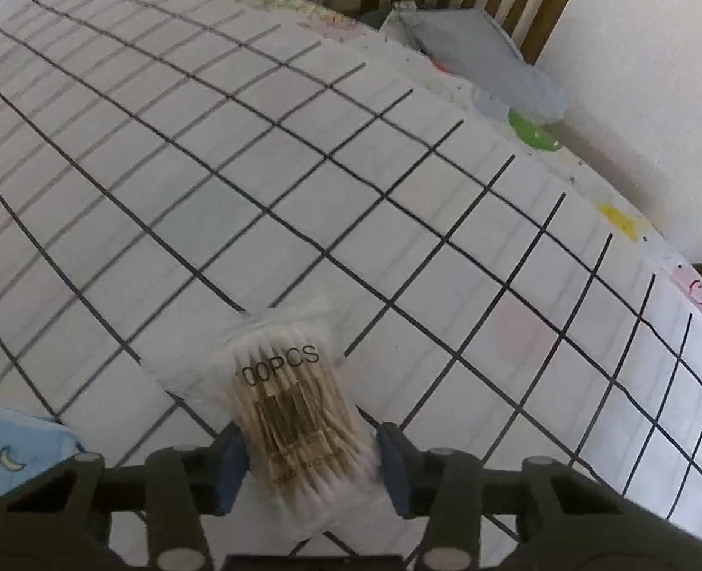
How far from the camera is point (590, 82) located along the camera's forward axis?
2.570 ft

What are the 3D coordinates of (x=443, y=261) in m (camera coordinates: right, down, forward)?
(0.045, -0.012, 0.219)

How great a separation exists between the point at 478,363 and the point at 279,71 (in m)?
0.214

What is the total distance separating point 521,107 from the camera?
664 millimetres

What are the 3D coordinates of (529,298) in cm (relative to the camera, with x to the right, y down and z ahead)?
(9.0, 0.5, 21.6)

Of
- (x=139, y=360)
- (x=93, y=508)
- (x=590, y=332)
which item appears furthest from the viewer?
(x=590, y=332)

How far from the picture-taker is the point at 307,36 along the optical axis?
0.291 metres

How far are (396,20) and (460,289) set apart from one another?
0.656 meters

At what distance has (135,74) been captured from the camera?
26.1cm

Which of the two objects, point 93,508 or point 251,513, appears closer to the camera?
point 93,508

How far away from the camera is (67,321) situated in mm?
183

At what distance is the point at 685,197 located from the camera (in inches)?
31.53

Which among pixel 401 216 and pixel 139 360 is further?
pixel 401 216

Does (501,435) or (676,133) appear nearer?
(501,435)

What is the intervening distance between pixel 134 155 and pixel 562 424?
26.6 cm

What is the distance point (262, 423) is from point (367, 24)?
763 mm

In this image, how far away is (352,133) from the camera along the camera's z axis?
25.0 cm

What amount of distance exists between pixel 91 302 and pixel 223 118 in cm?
13.0

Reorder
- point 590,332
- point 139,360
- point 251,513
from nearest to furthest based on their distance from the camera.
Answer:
point 251,513 → point 139,360 → point 590,332

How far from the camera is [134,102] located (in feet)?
0.813

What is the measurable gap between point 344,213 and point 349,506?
5.60 inches

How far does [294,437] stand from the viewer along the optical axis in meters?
0.133

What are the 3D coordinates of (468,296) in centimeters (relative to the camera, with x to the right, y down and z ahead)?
(5.7, 0.5, 21.3)
